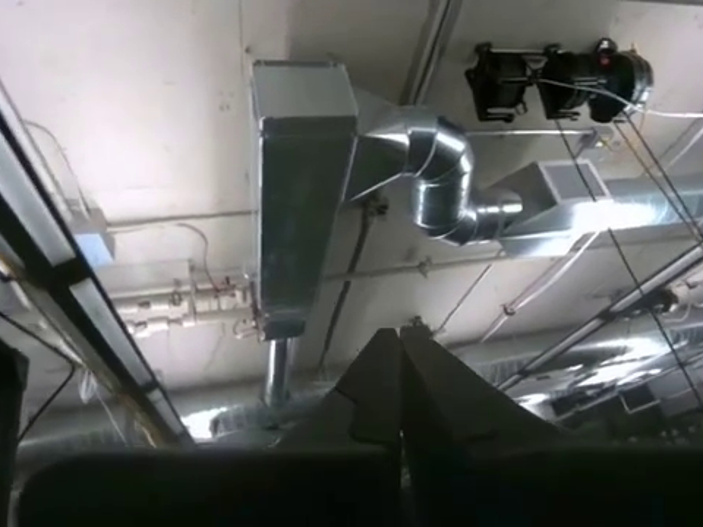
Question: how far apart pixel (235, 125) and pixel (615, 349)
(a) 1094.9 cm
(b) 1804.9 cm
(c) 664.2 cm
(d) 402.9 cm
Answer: (d) 402.9 cm

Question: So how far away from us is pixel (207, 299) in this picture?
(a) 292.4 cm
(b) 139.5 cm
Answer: (a) 292.4 cm

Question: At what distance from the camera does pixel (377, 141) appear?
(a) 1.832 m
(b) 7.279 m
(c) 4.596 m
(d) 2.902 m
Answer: (a) 1.832 m

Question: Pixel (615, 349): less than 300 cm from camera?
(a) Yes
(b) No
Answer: (b) No

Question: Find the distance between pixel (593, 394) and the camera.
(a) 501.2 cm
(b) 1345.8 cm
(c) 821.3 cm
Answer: (a) 501.2 cm

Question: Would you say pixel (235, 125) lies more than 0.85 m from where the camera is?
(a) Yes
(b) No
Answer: (a) Yes

